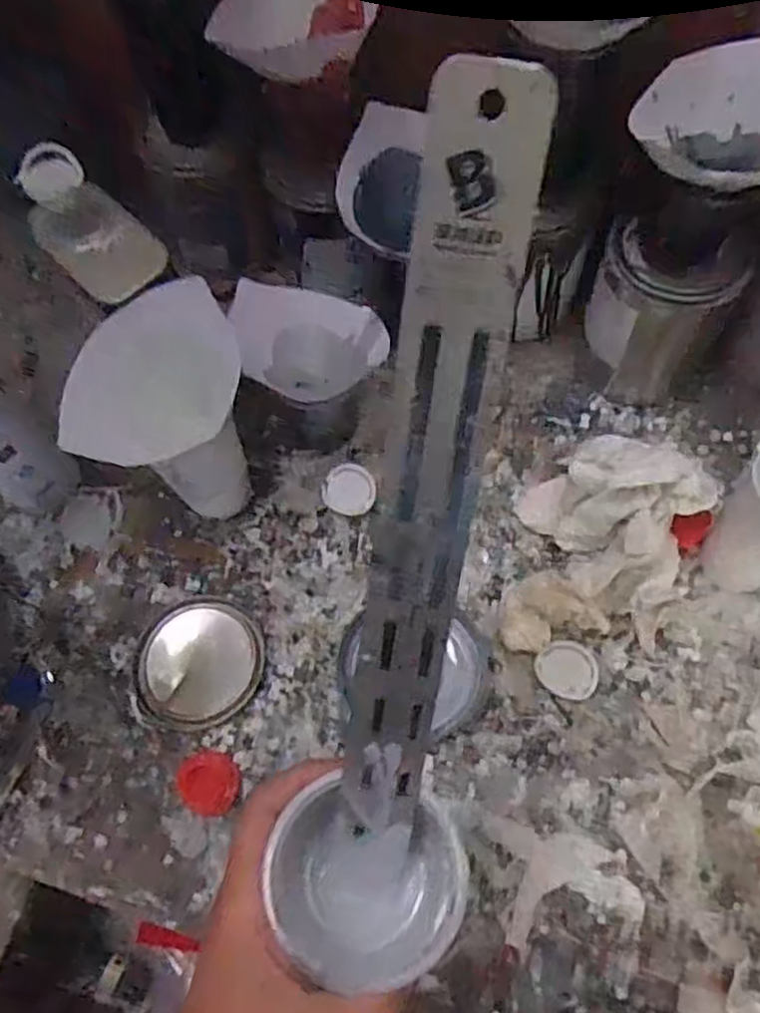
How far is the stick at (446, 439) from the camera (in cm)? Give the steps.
Endpoints: (511, 60), (360, 824)
Physical span ≈ 26.2 cm
Span in the image = √((511 − 360)² + (824 − 60)²) = 779 px
Focal length ≈ 740 px
Depth = focal length × physical span ÷ span in the image = 740 × 26.2 ÷ 779 = 24.9 cm
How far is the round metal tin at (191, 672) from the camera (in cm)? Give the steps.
Endpoints: (199, 598), (199, 731)
Physical span ≈ 10.2 cm
Span in the image = 731 − 598 = 133 px
Depth = focal length × physical span ÷ span in the image = 740 × 10.2 ÷ 133 = 56.8 cm
